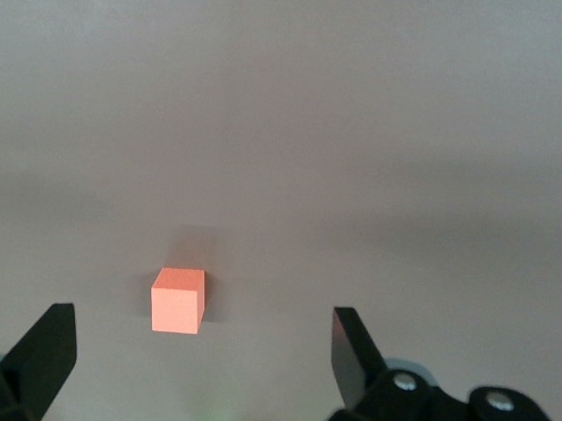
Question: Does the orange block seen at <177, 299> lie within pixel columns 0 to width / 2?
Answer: yes

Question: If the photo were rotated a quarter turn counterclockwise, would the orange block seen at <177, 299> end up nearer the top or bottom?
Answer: bottom

